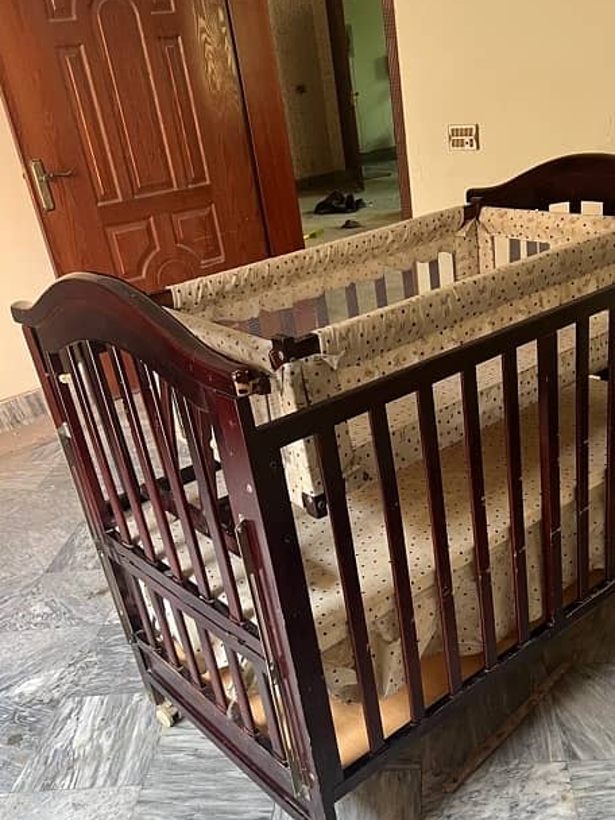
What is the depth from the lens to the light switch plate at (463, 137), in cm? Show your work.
Edge pixels: (447, 137), (479, 137)
Real span across the line of sight ≈ 11.1 cm
Apparent span = 479 - 447 = 32 px
Focal length ≈ 800 px
Depth = focal length * real span / apparent span = 800 * 11.1 / 32 = 277.5 cm
